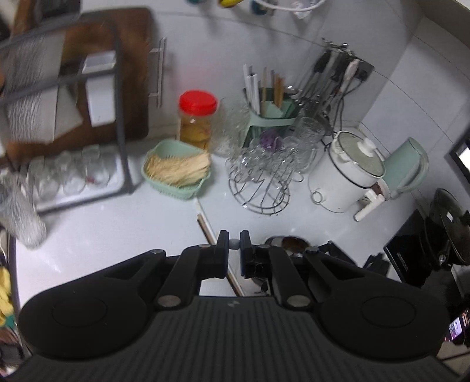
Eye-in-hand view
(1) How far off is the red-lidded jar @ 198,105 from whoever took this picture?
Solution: ~46.2 centimeters
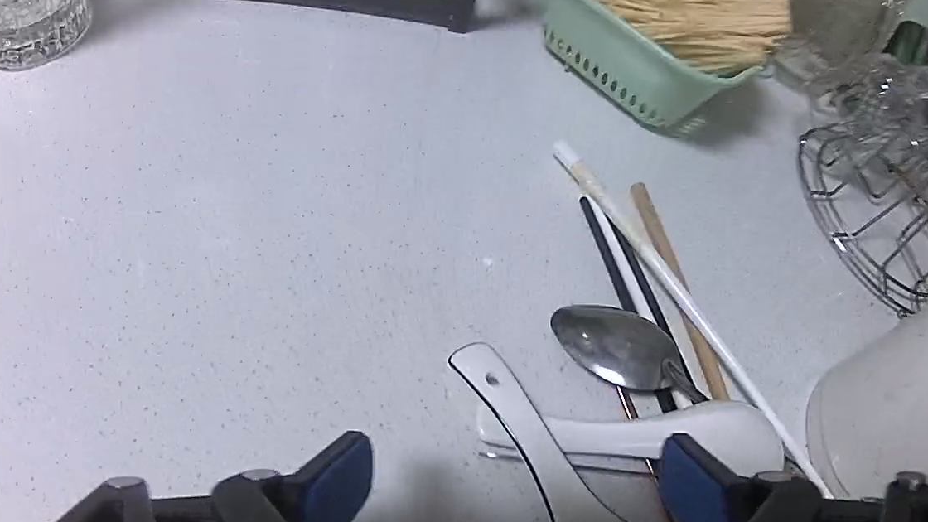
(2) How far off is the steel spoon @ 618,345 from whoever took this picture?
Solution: ~26.7 centimeters
